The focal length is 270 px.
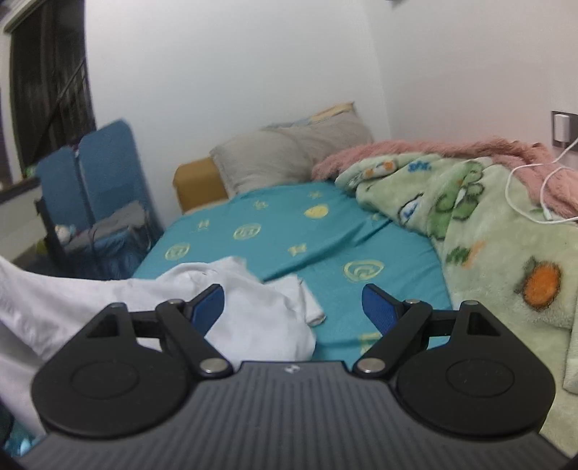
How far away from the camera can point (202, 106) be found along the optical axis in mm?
1147

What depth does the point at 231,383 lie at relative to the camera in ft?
0.162

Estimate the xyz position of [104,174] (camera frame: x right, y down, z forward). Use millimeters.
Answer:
(-991, -258, 1143)

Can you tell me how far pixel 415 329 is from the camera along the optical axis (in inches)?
2.83

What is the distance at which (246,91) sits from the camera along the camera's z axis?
3.765ft

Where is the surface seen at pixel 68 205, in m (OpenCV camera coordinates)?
(-1.266, -0.106, 1.119)

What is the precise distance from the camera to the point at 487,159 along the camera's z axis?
44.3 cm

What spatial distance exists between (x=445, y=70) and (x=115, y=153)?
1523 mm

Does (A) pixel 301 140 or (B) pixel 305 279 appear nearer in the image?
(B) pixel 305 279

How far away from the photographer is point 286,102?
118.6 cm

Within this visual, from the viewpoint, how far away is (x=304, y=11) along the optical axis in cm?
102.6

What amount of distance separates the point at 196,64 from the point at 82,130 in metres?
0.805

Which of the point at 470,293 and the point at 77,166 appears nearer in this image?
the point at 470,293

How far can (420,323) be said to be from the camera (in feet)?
0.247

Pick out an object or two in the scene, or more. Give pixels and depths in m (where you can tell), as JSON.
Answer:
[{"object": "teal bedsheet", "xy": [289, 231], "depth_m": 0.661}, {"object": "white garment", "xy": [252, 310]}, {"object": "green blanket", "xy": [487, 224], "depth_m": 0.310}]

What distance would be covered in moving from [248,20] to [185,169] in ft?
2.630

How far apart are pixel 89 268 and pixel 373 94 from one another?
61.52 inches

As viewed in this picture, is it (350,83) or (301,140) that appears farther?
(350,83)
